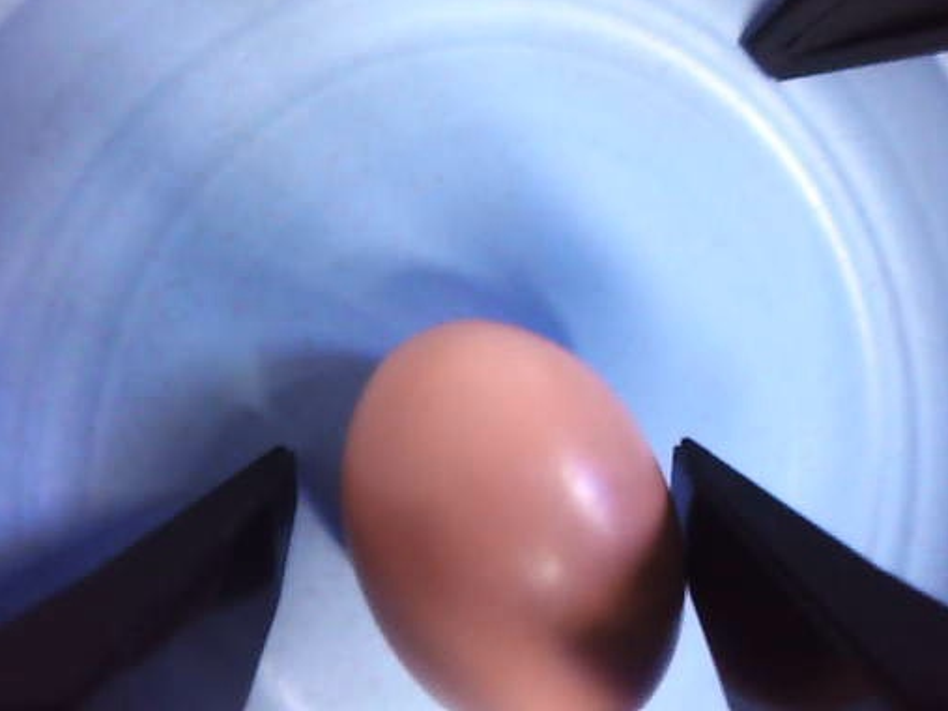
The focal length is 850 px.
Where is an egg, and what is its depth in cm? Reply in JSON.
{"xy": [513, 519], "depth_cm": 10.1}
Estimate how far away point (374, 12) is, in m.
0.139
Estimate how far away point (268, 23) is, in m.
0.131
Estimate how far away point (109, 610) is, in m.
0.080
